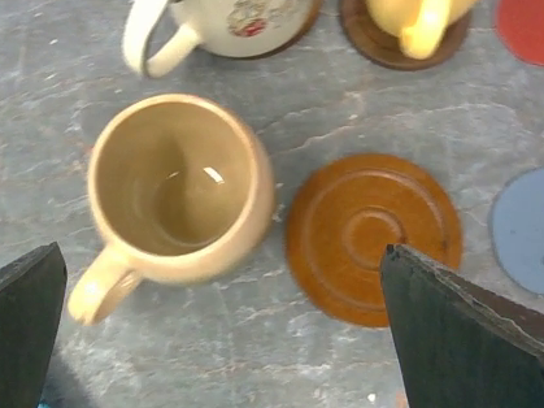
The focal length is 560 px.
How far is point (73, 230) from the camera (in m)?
0.371
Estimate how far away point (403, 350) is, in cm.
13.2
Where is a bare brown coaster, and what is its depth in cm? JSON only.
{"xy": [374, 220], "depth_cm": 35.4}
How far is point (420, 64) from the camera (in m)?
0.376
